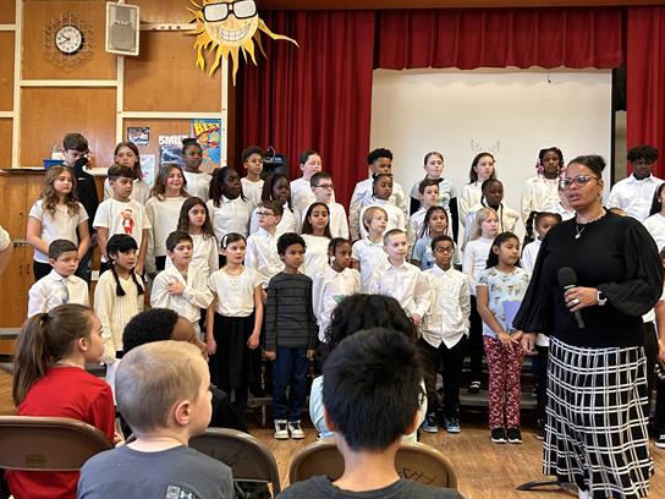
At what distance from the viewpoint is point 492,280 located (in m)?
4.66

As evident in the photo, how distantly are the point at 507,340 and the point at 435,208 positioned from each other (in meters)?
1.23

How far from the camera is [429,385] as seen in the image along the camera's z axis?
2.27m

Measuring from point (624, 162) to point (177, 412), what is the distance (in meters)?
6.81

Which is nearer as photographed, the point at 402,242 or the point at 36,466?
the point at 36,466

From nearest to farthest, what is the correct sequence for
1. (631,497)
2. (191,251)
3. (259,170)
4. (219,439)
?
(219,439), (631,497), (191,251), (259,170)

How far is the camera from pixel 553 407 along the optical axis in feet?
9.76

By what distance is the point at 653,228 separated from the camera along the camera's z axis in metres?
5.17

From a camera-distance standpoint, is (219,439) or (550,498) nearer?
(219,439)

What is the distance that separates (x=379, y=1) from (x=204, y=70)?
1813mm

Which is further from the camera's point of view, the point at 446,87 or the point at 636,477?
the point at 446,87

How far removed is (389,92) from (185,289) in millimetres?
3947

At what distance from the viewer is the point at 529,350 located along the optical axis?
3.01m

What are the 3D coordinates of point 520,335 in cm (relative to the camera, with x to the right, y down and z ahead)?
(81, 37, 311)

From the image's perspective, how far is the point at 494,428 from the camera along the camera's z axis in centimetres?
448

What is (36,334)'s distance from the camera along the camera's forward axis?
2183 mm

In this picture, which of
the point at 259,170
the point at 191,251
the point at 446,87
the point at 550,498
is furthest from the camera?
the point at 446,87

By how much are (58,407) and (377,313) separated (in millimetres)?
944

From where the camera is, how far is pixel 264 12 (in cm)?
729

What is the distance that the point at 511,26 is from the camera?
277 inches

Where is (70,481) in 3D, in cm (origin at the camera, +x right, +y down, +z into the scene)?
(-69, 61, 188)

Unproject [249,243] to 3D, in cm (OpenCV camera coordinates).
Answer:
(-57, -4, 497)

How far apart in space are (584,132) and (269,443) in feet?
15.7
